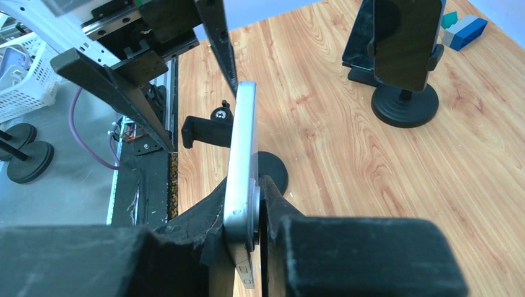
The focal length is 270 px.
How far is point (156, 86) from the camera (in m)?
0.681
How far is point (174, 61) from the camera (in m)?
0.736
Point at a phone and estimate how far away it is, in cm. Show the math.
Location: (407, 18)
Endpoints: (373, 44), (435, 45)
Size in the image = √((435 − 373)² + (45 − 44)²) = 62 px
Physical size ≈ 7.1 cm
Distance = focal length × physical size / size in the image = 270 × 7.1 / 62 = 30.9 cm
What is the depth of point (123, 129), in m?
0.639
